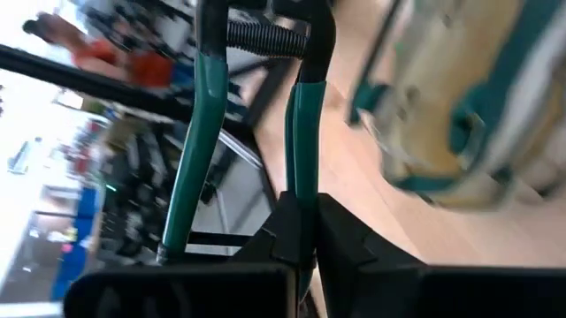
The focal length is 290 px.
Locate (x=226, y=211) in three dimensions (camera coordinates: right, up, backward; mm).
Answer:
(-523, -514, -2752)

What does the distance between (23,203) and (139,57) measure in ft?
9.113

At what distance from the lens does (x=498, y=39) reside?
0.547 ft

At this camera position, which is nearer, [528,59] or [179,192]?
[179,192]

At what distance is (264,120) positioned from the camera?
69.1 centimetres

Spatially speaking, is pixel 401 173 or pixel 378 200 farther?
pixel 378 200

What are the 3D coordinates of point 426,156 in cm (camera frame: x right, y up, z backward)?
(9.0, 0.1, -17.8)

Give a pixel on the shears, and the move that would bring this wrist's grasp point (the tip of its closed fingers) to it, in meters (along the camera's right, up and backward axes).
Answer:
(302, 172), offset (-0.004, 0.014, 0.015)

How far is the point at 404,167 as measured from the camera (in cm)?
18.7

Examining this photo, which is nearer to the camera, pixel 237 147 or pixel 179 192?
pixel 179 192

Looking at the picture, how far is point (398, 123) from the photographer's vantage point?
0.613 feet

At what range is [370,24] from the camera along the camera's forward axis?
1.500 ft

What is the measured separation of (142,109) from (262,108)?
26.2 centimetres

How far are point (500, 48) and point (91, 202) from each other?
3.711 metres

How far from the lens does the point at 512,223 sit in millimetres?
249

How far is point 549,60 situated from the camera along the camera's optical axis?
6.16 inches

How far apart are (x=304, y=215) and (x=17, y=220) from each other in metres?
4.424

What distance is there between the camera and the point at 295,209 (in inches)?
3.48

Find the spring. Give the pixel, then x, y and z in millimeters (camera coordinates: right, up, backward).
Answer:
(266, 38), at (-5, 38, -90)
